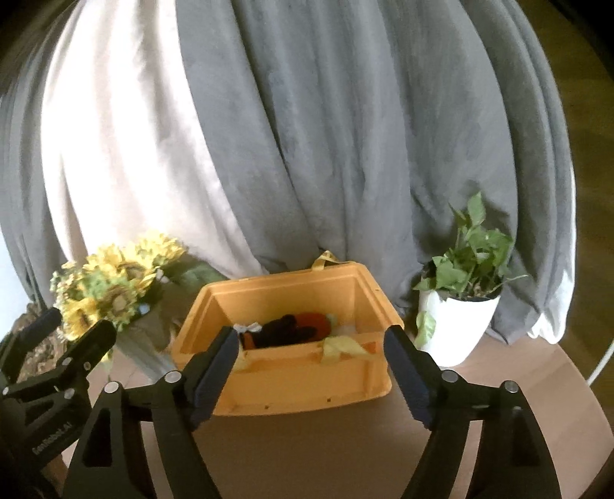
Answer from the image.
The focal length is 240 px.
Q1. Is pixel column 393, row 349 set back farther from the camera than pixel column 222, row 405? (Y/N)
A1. N.

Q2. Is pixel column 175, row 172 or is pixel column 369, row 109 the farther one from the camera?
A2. pixel column 175, row 172

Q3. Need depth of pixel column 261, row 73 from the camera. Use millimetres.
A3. 271

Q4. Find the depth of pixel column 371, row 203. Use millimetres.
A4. 333

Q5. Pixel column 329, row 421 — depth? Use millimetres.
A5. 287

